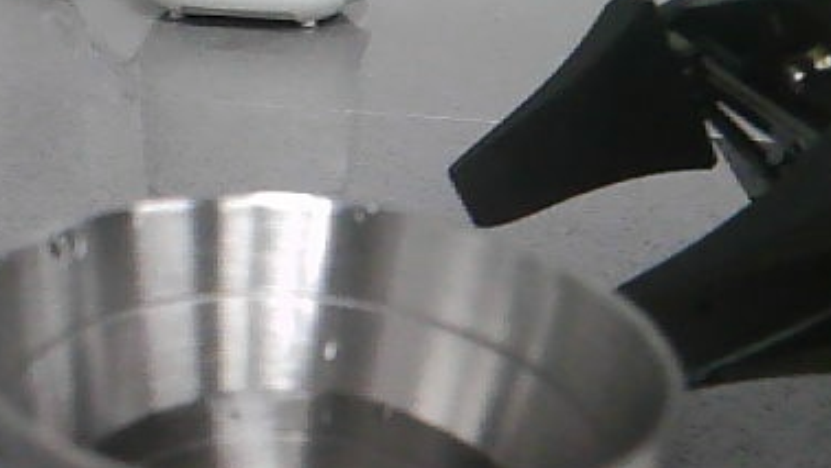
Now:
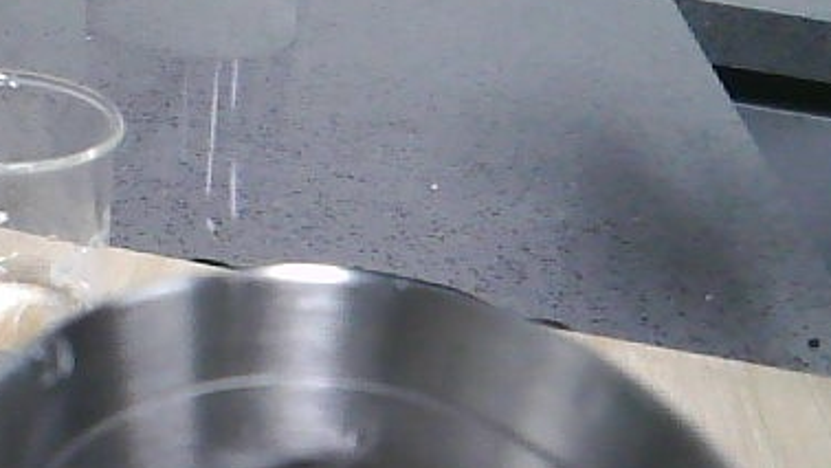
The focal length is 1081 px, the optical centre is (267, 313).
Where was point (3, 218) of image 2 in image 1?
out of view
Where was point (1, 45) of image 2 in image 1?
hidden
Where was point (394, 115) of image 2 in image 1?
hidden
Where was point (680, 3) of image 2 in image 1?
hidden
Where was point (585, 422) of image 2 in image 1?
moved
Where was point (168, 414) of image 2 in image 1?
moved
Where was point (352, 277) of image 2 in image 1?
moved
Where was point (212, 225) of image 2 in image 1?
hidden
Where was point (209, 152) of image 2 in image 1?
hidden
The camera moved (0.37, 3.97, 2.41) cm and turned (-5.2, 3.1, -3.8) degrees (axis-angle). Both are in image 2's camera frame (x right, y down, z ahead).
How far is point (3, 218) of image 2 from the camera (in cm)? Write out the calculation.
Same point in image 1: out of view, so can't triangulate
Depth ≈ 23.2 cm
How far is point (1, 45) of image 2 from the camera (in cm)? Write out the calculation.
Same point in image 1: hidden, so can't triangulate
Depth ≈ 48.0 cm
